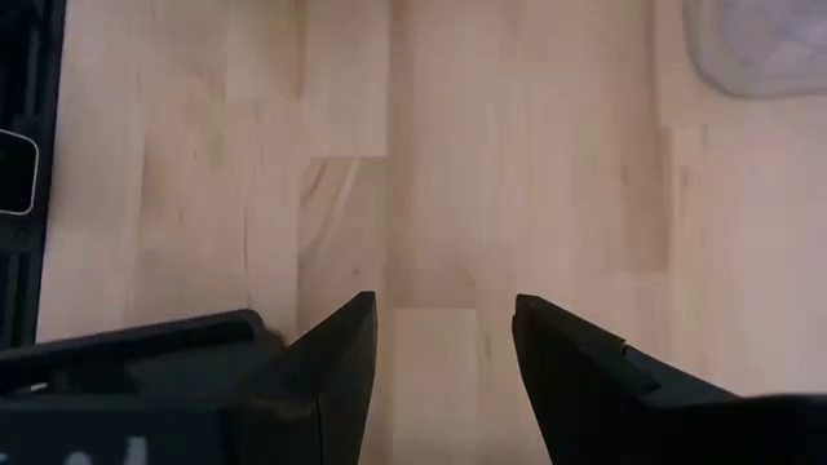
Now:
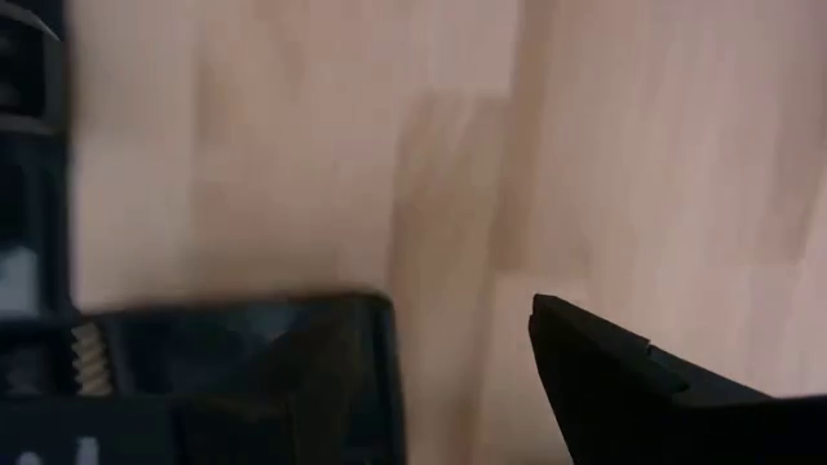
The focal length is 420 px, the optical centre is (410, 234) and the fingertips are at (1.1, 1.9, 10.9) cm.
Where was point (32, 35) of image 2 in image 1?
[25, 148]
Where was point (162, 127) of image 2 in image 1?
[114, 208]
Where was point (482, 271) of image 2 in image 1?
[380, 307]
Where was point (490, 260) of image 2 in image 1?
[387, 296]
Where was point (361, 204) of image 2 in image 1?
[269, 259]
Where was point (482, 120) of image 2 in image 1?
[366, 175]
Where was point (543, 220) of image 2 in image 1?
[428, 255]
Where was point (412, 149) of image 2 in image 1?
[310, 207]
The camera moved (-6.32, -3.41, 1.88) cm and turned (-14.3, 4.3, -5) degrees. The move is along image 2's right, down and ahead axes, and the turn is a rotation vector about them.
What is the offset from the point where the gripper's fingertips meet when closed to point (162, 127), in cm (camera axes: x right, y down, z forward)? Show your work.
Same point in image 1: (114, 208)
Lens distortion: small
Corrected for the turn = (114, 208) rotated by (14.3, -4.3, 5) degrees = (53, 63)
Shift in x = 53 - 162 = -109 px
Pixels from centre = 53 - 410 = -357 px
Depth = (focal length × move right - pixels from centre × move ahead) / shift = (420 × (-6.32) - (-357) × 1.88) / (-109) = (-2654.4 - (-671.16)) / (-109) = -1983.24 / (-109) = 18.2 cm
Right of the camera ≈ -10.9 cm
Down from the camera ≈ -4.7 cm
Offset = (right, down, depth) - fingertips = (-10.9, -4.7, 18.2) - (1.1, 1.9, 10.9) = (-12.0, -6.6, 7.3) cm
Between the fingers? no
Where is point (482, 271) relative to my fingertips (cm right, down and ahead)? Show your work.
Same point in image 1: (380, 307)
Lens distortion: small
Corrected for the turn = (380, 307) rotated by (14.3, -4.3, 5) degrees = (347, 197)
Shift in x = 347 - 482 = -135 px
Pixels from centre = 347 - 410 = -63 px
Depth = (focal length × move right - pixels from centre × move ahead) / shift = (420 × (-6.32) - (-63) × 1.88) / (-135) = (-2654.4 - (-118.44)) / (-135) = -2535.96 / (-135) = 18.8 cm
Right of the camera = (x - centre x) × depth / focal length = (482 - 410) × 18.8 / 420 = 3.2 cm
Down from the camera = (y - centre y) × depth / focal length = (271 - 234) × 18.8 / 420 = 1.7 cm
Offset = (right, down, depth) - fingertips = (3.2, 1.7, 18.8) - (1.1, 1.9, 10.9) = (2.1, -0.2, 7.9) cm
Between the fingers? no
